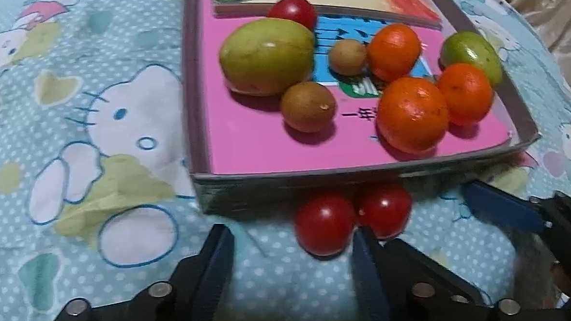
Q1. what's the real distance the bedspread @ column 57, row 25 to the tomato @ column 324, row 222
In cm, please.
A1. 21.7

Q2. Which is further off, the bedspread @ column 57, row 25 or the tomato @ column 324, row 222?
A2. bedspread

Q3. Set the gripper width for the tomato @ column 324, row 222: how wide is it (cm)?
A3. 2.7

